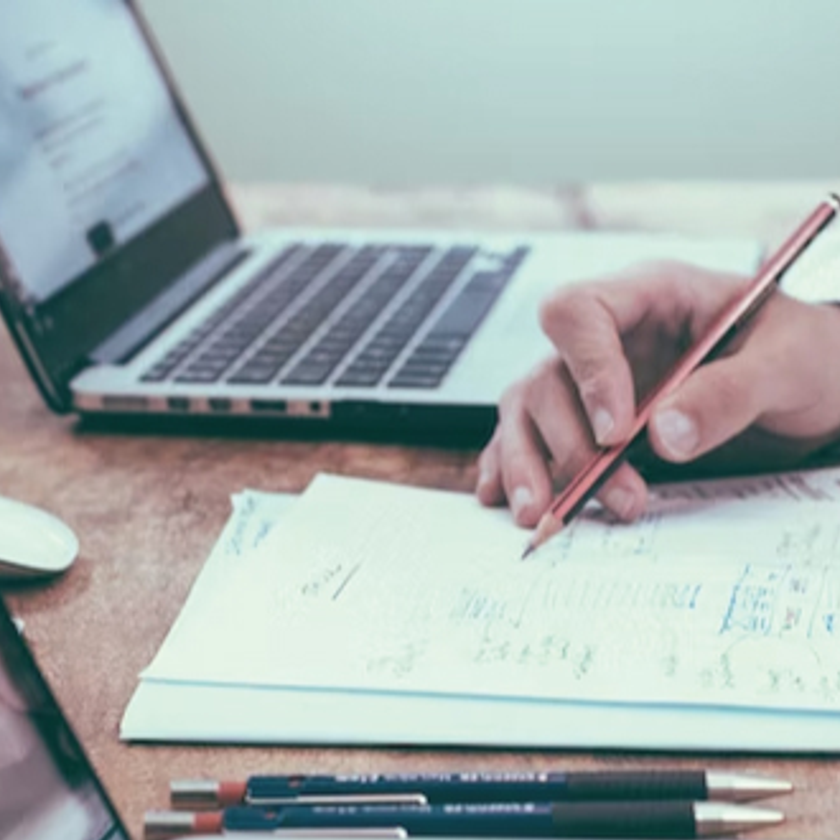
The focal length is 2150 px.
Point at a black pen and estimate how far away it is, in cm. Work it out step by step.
Pixel: (474, 818)
Edge pixels: (148, 823), (780, 818)
Size in the image = sqrt((780 - 148)**2 + (823 - 818)**2) = 632 px
True size ~ 14.7 cm
Distance = focal length * true size / size in the image = 2150 * 14.7 / 632 = 50.0 cm
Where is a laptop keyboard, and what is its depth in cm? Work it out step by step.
Pixel: (344, 316)
Edge pixels: (141, 378), (512, 276)
Size in the image = sqrt((512 - 141)**2 + (378 - 276)**2) = 385 px
True size ~ 13.8 cm
Distance = focal length * true size / size in the image = 2150 * 13.8 / 385 = 77.1 cm
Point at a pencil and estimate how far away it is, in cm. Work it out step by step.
Pixel: (680, 372)
Edge pixels: (523, 556), (838, 197)
Size in the image = sqrt((838 - 523)**2 + (556 - 197)**2) = 478 px
True size ~ 14.3 cm
Distance = focal length * true size / size in the image = 2150 * 14.3 / 478 = 64.3 cm
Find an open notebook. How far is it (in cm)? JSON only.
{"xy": [688, 617], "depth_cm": 57.6}
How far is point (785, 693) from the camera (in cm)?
54.3
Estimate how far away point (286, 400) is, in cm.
70.7
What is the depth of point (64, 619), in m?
0.599
